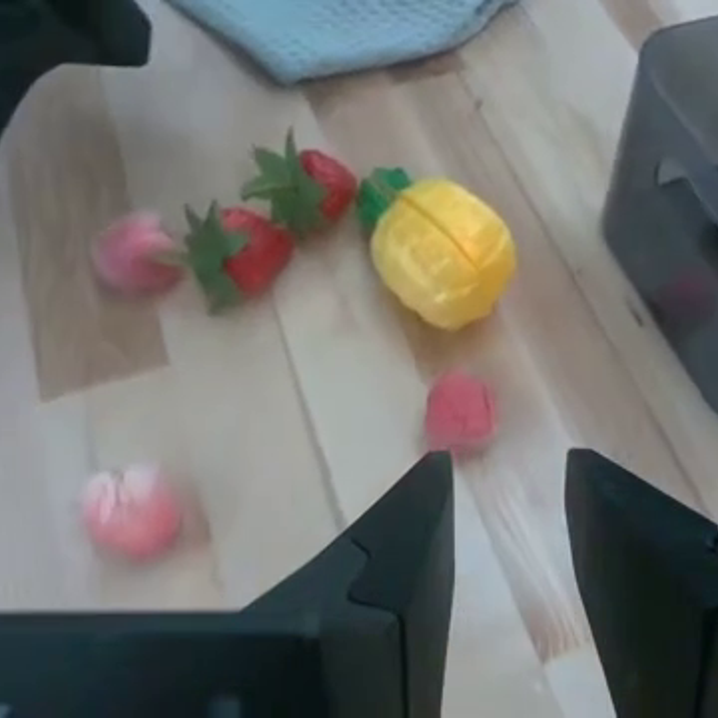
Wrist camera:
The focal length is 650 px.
Operator: Judging by the image, how wide do you think the fruit located at 443,256 is? Give it in cm.
Robot: 4.6
Operator: The fruit located at 443,256 is how far from the camera? Give it in cm.
Robot: 22.5
